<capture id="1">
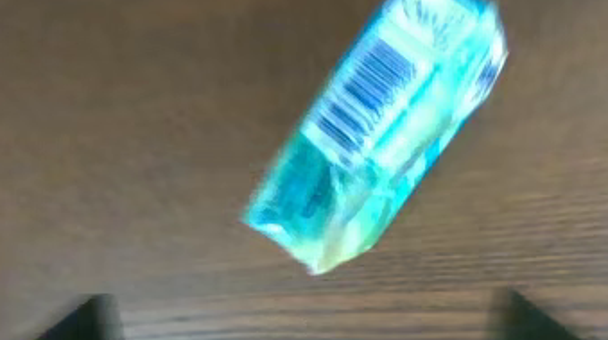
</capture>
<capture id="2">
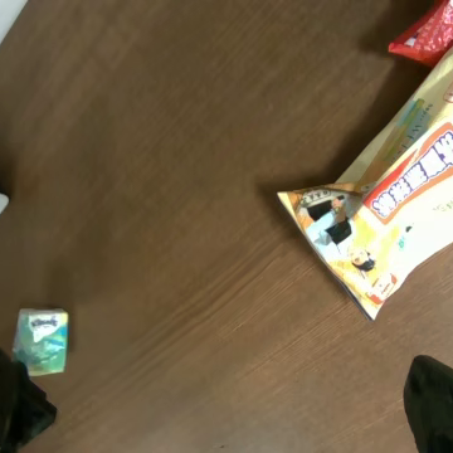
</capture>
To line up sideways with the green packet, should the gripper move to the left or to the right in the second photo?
left
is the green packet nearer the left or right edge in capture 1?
right
